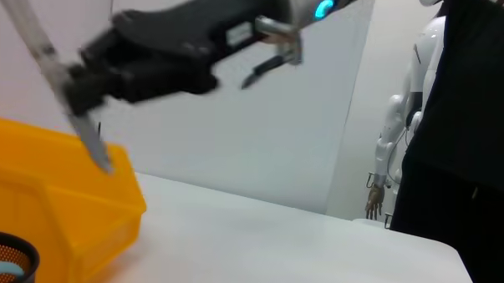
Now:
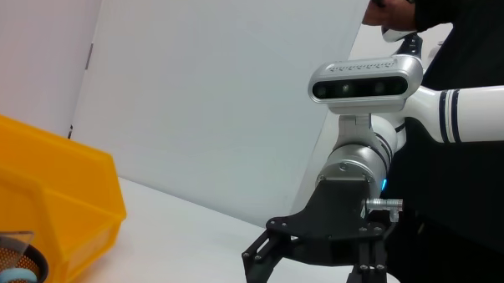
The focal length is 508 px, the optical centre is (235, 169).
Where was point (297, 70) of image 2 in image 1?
[316, 42]
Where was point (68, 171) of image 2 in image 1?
[82, 170]
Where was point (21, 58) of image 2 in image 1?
[31, 66]
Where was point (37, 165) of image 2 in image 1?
[51, 167]
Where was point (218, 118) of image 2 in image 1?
[240, 103]
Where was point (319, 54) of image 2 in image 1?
[338, 21]
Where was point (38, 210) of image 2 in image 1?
[43, 208]
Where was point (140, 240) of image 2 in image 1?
[168, 235]
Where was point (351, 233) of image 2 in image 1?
moved
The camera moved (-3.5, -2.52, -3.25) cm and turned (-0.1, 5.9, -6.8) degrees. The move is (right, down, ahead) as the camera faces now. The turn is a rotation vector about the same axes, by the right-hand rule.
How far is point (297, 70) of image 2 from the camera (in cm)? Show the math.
Match in image 1: (316, 42)
Lens distortion: small
Without the rotation = (316, 42) rotated by (0.1, -5.9, 6.8) degrees = (277, 50)
Parallax in x = 277 - 297 = -20 px
Pixels from centre = 277 - 235 = 42 px
Depth = (focal length * move right - pixels from centre * move ahead) / parallax = (508 * (-3.5) - 42 * (-3.25)) / (-20) = (-1778 - (-136.5)) / (-20) = -1641.5 / (-20) = 82.1 cm
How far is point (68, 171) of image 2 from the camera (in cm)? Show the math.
Match in image 1: (82, 170)
Lens distortion: small
Without the rotation = (82, 170) rotated by (0.1, -5.9, 6.8) degrees = (24, 147)
Parallax in x = 24 - 68 = -44 px
Pixels from centre = 24 - 235 = -211 px
Depth = (focal length * move right - pixels from centre * move ahead) / parallax = (508 * (-3.5) - (-211) * (-3.25)) / (-44) = (-1778 - 685.75) / (-44) = -2463.75 / (-44) = 56.0 cm
